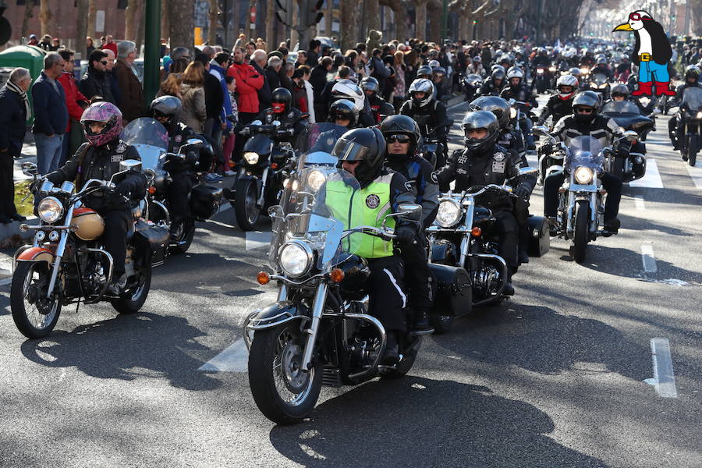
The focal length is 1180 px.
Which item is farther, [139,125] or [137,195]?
[139,125]

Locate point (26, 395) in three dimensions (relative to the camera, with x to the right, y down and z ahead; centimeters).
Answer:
(-179, 89, 649)

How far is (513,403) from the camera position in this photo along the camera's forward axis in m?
6.61

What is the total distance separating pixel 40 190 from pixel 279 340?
2958 millimetres

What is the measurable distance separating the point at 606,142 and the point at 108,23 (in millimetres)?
43499

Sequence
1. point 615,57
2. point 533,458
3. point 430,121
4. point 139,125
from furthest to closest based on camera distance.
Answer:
point 615,57 → point 430,121 → point 139,125 → point 533,458

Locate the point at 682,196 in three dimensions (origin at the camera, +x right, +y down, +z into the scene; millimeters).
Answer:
(4834, -552, 17203)

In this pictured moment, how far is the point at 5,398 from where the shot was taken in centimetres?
643

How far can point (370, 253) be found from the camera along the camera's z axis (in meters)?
6.51

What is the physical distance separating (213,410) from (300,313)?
2.78 feet

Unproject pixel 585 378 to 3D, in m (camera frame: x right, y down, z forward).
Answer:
(1.44, 0.89, 7.24)

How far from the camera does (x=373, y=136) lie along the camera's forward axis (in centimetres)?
659

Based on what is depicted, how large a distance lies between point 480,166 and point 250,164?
3855mm

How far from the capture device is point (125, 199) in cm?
848

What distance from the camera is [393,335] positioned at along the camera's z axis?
649 cm

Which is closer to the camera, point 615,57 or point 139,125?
point 139,125

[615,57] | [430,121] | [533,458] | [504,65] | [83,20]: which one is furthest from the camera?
[615,57]

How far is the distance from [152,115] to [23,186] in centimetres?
388

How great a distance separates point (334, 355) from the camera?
20.4 feet

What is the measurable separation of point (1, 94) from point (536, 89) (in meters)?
39.9

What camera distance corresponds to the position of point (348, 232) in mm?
6043

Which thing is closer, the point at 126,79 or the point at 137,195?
the point at 137,195

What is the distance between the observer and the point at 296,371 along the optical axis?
6.03m
